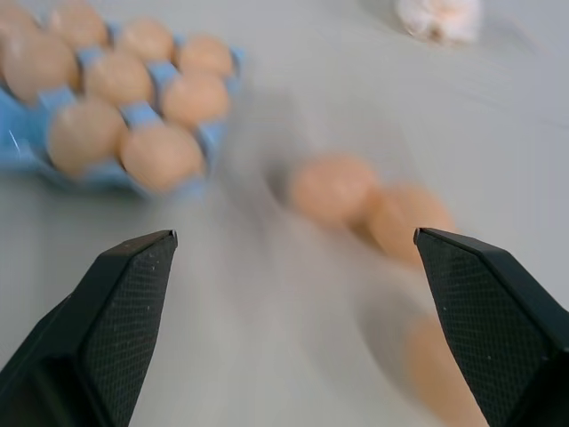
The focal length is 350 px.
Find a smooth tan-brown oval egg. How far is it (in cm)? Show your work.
Pixel: (161, 153)
Opposite edges: (128, 173), (193, 137)
Apparent span = √((193 - 128)² + (173 - 137)²) = 74 px
True span ≈ 3.6 cm
Depth = focal length × true span / apparent span = 350 × 3.6 / 74 = 17.0 cm
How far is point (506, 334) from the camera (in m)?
0.064
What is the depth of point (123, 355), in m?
0.067
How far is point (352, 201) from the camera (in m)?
0.160
